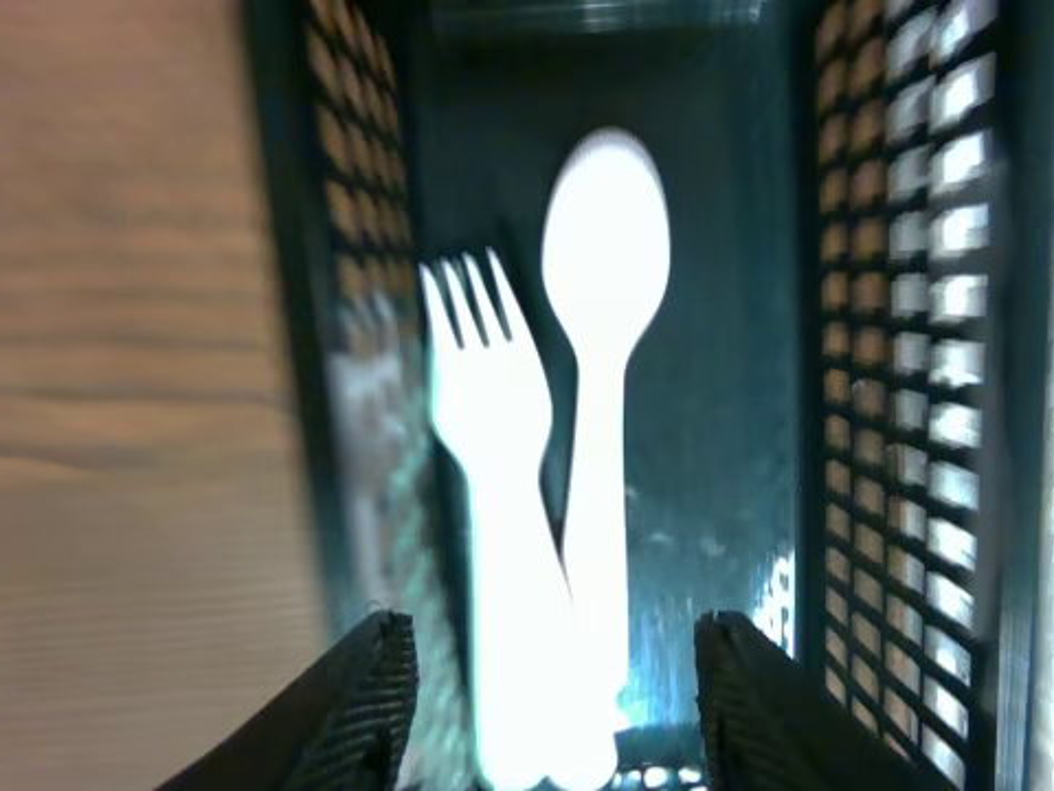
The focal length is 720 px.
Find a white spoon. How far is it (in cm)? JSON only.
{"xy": [609, 220], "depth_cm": 19.0}
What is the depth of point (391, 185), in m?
0.167
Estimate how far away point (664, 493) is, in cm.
20.7
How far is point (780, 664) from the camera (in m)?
0.075
